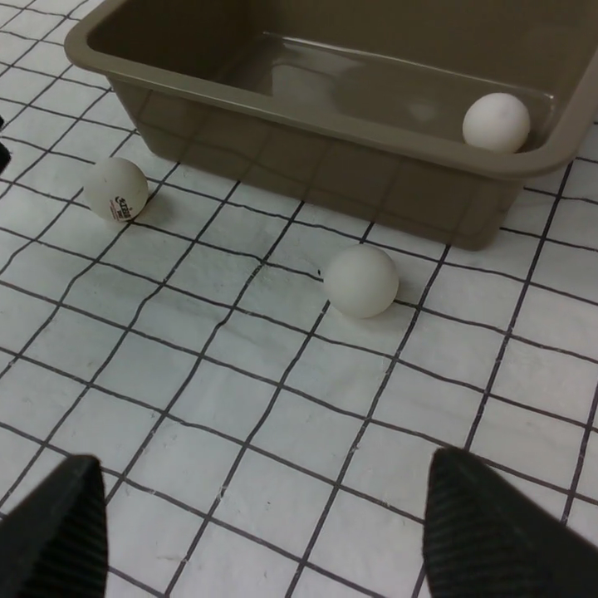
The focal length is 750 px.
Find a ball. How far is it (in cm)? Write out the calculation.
Position in the image: (360, 276)
Edge pixels: (329, 298), (395, 265)
Size in the image = sqrt((395 - 329)^2 + (298 - 265)^2) = 74 px
Real size: about 3.9 cm
Depth = focal length * real size / size in the image = 750 * 3.9 / 74 = 39.5 cm
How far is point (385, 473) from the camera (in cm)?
35.1
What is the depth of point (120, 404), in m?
0.393
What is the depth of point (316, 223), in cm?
46.8
